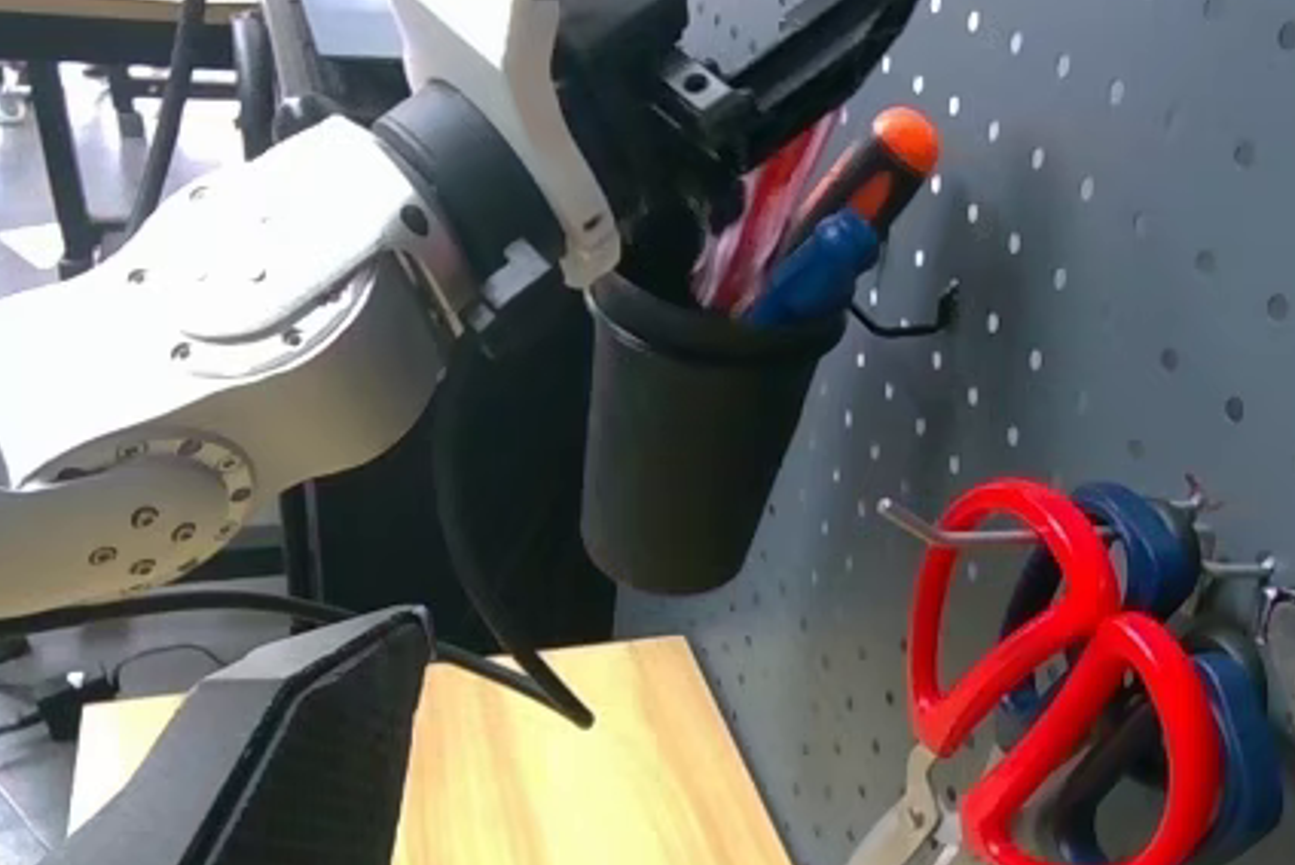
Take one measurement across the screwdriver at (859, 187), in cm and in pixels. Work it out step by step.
Real size ≈ 2.3 cm
Endpoints: (831, 168), (896, 213)
Apparent size = √((896 − 831)² + (213 − 168)²) = 79 px
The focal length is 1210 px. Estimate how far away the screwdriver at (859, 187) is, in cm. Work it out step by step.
Depth = focal length × real size / apparent size = 1210 × 2.3 / 79 = 35.2 cm
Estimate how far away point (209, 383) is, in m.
0.237
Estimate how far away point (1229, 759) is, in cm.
21.4
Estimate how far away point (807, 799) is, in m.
0.502
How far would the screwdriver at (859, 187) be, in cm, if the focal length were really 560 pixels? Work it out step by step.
Depth = focal length × real size / apparent size = 560 × 2.3 / 79 = 16.3 cm
